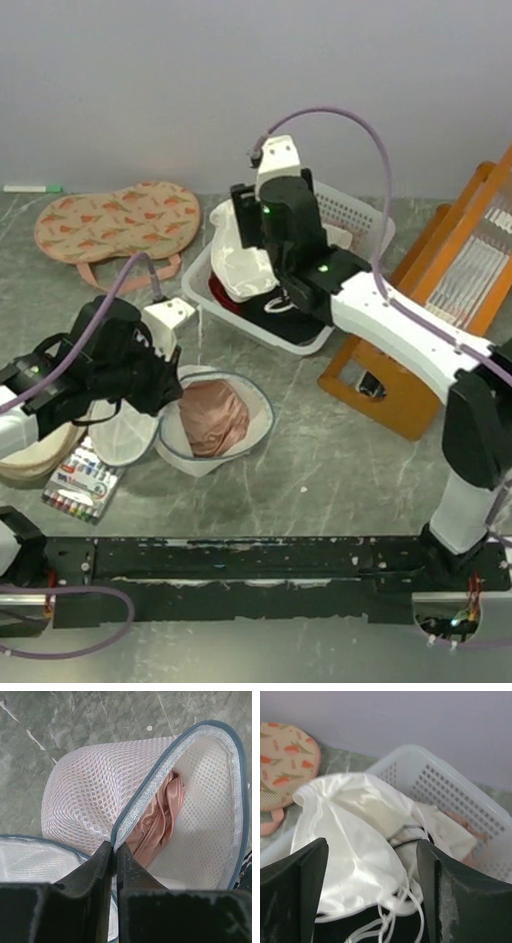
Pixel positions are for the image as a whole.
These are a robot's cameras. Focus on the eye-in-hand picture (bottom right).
### The white satin garment @ x=348, y=833, left of the hand or right of it?
Left

### Robot, how far forward along the approach axis is the white satin garment @ x=348, y=833 from your fingertips? A rough figure will do.
3 inches

